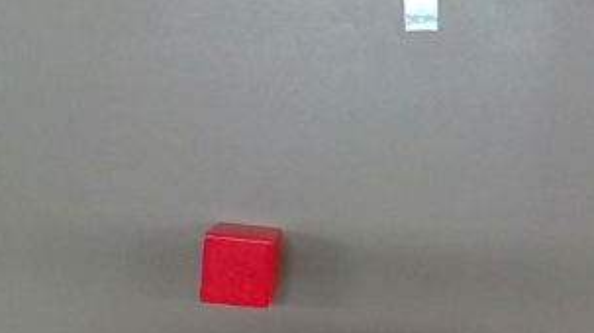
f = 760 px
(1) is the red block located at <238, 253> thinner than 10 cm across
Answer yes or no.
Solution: yes
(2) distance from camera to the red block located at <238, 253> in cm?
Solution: roughly 52.6 cm
